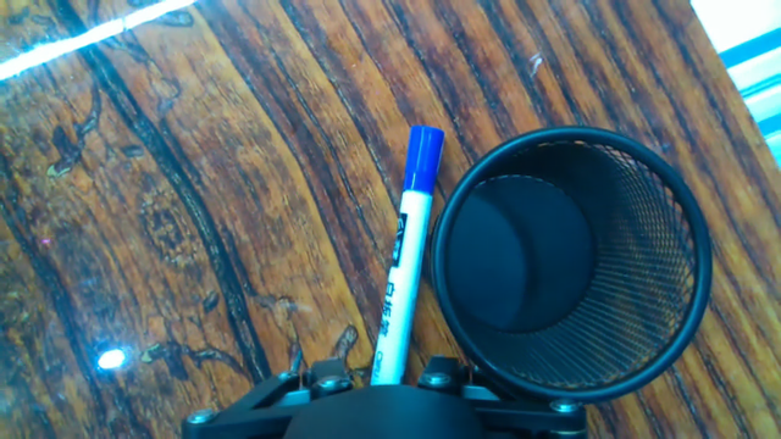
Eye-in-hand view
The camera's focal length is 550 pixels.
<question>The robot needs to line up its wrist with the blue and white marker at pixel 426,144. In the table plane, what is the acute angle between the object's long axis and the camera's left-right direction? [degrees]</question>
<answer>81</answer>
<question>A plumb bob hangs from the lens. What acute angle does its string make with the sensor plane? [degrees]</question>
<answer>89</answer>
